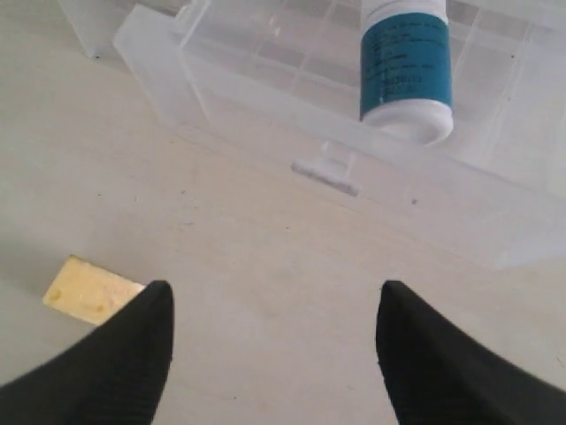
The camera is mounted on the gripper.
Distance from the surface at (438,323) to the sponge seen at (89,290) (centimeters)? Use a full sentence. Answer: The distance separating the sponge seen at (89,290) and the surface at (438,323) is roughly 25.1 centimeters.
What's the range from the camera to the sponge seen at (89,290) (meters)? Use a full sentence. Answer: The range from the camera to the sponge seen at (89,290) is 0.286 meters.
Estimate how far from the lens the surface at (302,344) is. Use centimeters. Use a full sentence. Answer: Along the camera's viewing axis, the surface at (302,344) is 30.5 centimeters out.
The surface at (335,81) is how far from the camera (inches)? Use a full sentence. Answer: The range from the camera to the surface at (335,81) is 12.1 inches.
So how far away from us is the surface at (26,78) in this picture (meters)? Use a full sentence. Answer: The camera is separated from the surface at (26,78) by 0.406 meters.
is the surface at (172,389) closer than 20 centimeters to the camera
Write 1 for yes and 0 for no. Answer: 0
